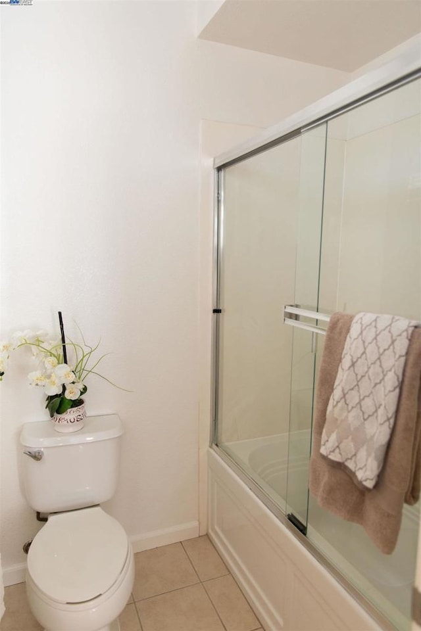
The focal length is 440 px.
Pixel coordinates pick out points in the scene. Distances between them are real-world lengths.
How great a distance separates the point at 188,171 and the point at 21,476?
4.93ft

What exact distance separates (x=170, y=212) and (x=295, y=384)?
945 mm

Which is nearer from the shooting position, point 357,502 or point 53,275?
point 357,502

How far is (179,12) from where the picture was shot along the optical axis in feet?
6.14

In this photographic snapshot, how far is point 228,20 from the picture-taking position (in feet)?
5.85

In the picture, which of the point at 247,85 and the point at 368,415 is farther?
the point at 247,85

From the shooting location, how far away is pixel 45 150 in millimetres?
1741

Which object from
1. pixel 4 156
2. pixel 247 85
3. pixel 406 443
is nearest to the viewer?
pixel 406 443

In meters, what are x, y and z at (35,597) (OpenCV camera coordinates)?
(-0.55, 0.88, 1.38)

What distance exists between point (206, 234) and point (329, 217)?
0.60 m

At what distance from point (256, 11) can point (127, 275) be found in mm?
1162

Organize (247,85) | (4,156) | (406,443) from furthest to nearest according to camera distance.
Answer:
(247,85) > (4,156) > (406,443)

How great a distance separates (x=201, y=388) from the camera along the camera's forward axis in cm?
215

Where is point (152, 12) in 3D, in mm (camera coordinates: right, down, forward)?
(-242, -1260, 1829)

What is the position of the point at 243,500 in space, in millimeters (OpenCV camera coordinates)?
(137, 776, 1849)

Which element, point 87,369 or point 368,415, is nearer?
point 368,415

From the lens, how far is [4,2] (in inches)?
63.9

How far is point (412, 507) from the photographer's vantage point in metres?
1.06

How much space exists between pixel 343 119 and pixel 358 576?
54.3 inches

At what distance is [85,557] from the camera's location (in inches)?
58.5

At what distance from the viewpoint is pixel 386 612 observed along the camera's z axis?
3.80ft

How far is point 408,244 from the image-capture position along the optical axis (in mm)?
1738

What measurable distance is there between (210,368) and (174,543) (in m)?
0.89
